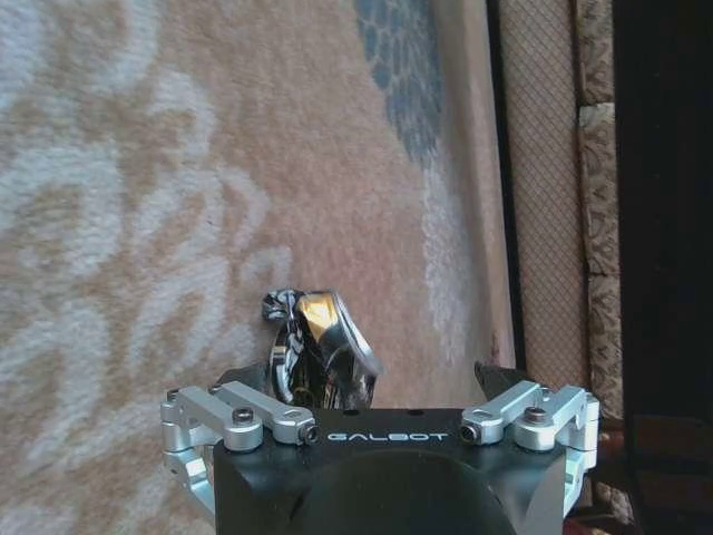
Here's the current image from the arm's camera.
Question: Along the camera's viewing axis, how much farther is the surface at (589, 27) than the surface at (666, 196) in centimeters?
Answer: About 33.0 cm.

Question: Depth to the surface at (321, 112), please. I need it in centimeters.
Answer: About 30.3 cm.

Question: Now find how far the surface at (534, 147) is from the surface at (177, 495). I need it in centimeters.
Answer: About 156.5 cm.

Question: camera-to-surface at (394, 195) minus camera-to-surface at (177, 495) in centimeters?
Answer: About 26.9 cm.

Question: Give me the direct distance from the surface at (394, 195) to the surface at (158, 288). I need it in centimeters.
Answer: About 30.8 cm.

